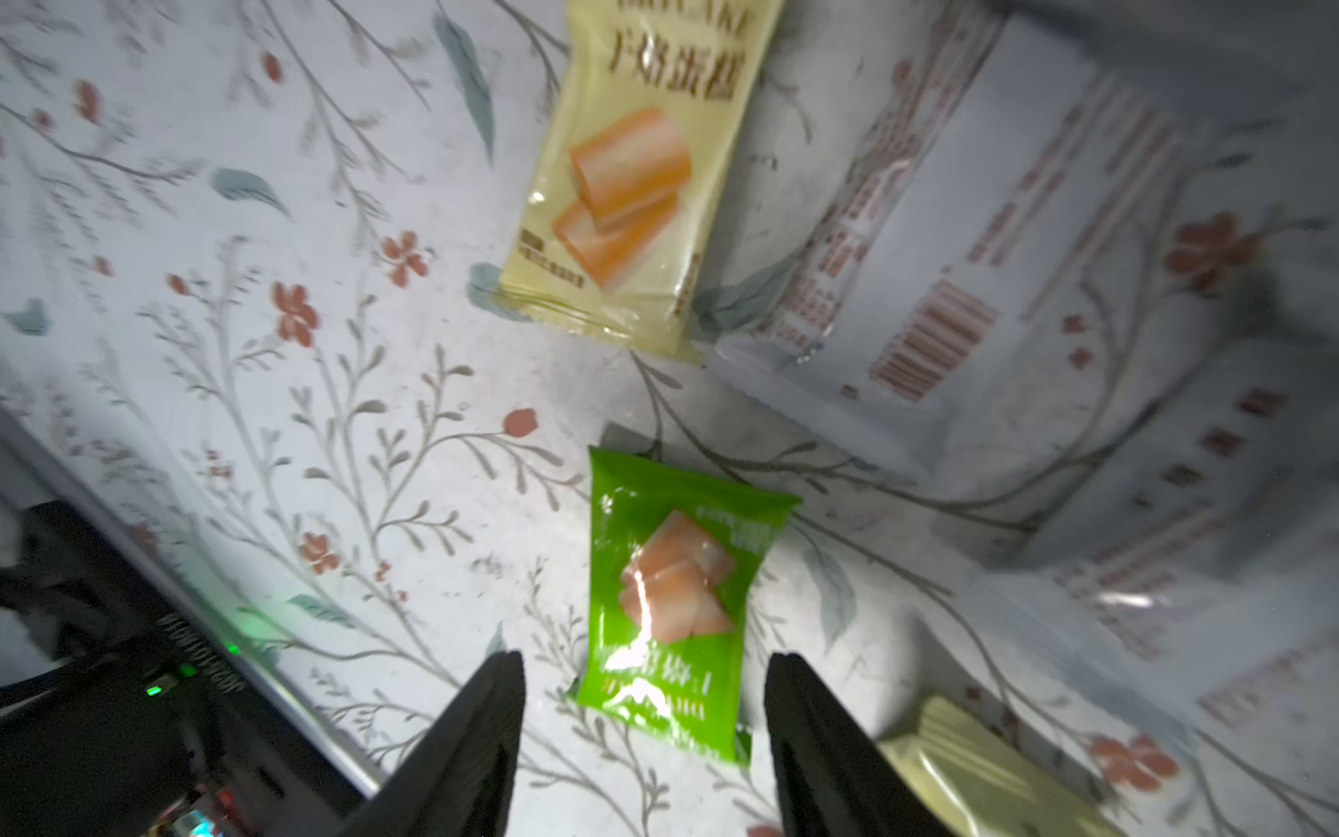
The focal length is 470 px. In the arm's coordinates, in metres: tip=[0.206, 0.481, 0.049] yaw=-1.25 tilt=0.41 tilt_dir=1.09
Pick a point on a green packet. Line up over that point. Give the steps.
Green packet: pixel (685, 530)
Going straight down, the gripper lands at: (673, 622)
Gap right in the image: about 0.002 m
Gap up in the image: about 0.022 m
Image right, in the arm's axes = (cos(yaw), sin(yaw)) = (cos(-1.25), sin(-1.25)) = (0.315, -0.949)
Image up, in the arm's axes = (-sin(yaw), cos(yaw)) = (0.949, 0.315)
Move = gap right * image right + gap up * image up = 0.002 * (0.315, -0.949) + 0.022 * (0.949, 0.315) = (0.022, 0.005) m
New position = tip + move = (0.206, 0.481) + (0.022, 0.005) = (0.228, 0.486) m
Length of the move = sqrt(0.022^2 + 0.005^2) = 0.023 m
Already lined up (within 0.02 m)? 0.023 >= 0.02, so no
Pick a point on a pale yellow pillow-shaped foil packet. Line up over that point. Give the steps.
Pale yellow pillow-shaped foil packet: pixel (667, 59)
Going straight down, the gripper lands at: (673, 622)
Gap right in the image: about -0.001 m
Gap up in the image: about 0.110 m
Image right, in the arm's axes = (cos(yaw), sin(yaw)) = (cos(-1.25), sin(-1.25)) = (0.315, -0.949)
Image up, in the arm's axes = (-sin(yaw), cos(yaw)) = (0.949, 0.315)
Move = gap right * image right + gap up * image up = -0.001 * (0.315, -0.949) + 0.110 * (0.949, 0.315) = (0.104, 0.036) m
New position = tip + move = (0.206, 0.481) + (0.104, 0.036) = (0.310, 0.517) m
Length of the move = sqrt(0.104^2 + 0.036^2) = 0.110 m
Already lined up (within 0.02 m)? 0.110 >= 0.02, so no
